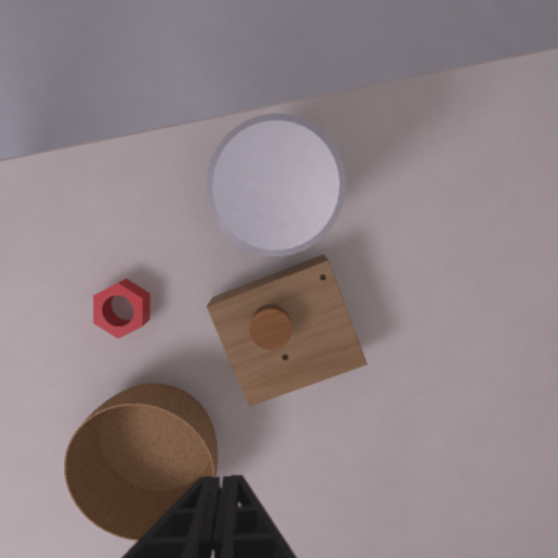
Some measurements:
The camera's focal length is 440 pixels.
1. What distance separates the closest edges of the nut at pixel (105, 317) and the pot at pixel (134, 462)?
41 millimeters
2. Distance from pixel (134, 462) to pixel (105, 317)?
134 millimeters
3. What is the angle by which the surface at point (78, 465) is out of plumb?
4 degrees
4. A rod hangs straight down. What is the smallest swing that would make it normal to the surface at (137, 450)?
0 degrees
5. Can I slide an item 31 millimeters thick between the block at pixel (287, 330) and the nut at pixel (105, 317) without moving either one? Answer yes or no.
yes
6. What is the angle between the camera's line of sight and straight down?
10 degrees
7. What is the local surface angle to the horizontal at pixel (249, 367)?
0 degrees
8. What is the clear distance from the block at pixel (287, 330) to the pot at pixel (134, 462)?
37 millimeters
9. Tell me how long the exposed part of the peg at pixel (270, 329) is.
15 millimeters
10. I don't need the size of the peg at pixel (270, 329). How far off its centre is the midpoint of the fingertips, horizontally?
18 millimeters
